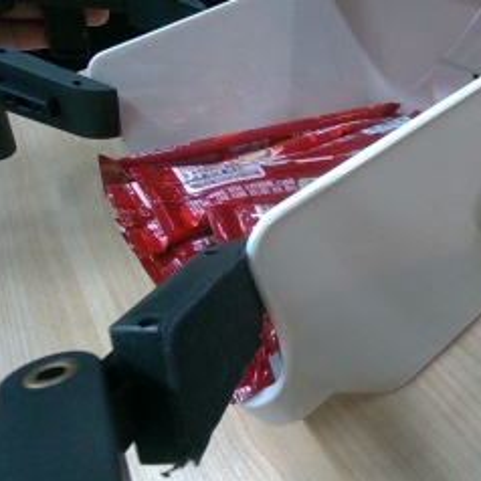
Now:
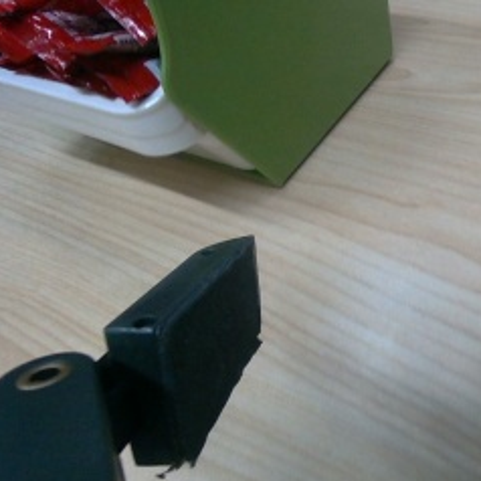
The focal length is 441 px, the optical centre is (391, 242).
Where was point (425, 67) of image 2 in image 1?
out of view
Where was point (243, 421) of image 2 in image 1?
out of view
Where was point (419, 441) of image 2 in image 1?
out of view
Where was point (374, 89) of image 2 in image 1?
out of view
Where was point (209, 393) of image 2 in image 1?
on the gripper
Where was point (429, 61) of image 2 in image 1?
out of view
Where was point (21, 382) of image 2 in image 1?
on the gripper
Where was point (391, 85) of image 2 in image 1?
out of view
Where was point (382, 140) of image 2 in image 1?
out of view
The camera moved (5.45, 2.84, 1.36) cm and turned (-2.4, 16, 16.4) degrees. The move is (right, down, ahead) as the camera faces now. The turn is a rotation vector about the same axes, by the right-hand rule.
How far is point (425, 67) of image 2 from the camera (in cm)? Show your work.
Same point in image 1: out of view, so can't triangulate
Estimated depth ≈ 25.5 cm
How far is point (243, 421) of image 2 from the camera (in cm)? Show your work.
Same point in image 1: out of view, so can't triangulate
Estimated depth ≈ 13.4 cm
